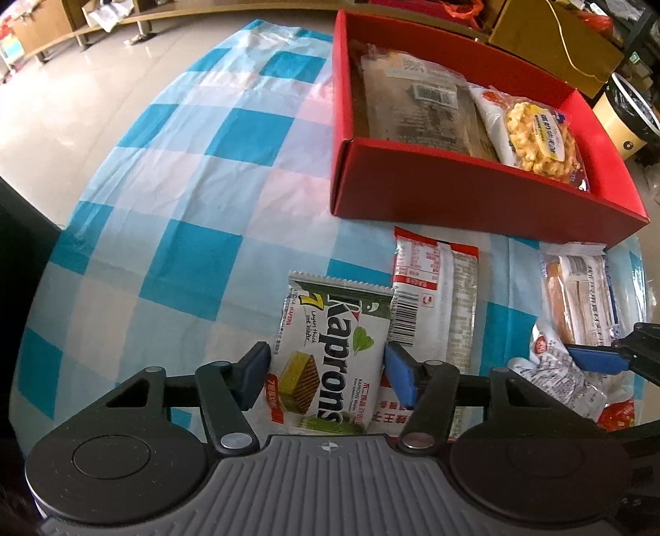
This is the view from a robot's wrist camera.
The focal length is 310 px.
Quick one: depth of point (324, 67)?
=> 25.5 cm
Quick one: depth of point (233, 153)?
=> 20.6 cm
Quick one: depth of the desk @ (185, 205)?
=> 18.9 cm
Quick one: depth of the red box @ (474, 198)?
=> 16.4 cm
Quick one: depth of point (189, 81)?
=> 23.5 cm
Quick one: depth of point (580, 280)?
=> 18.1 cm
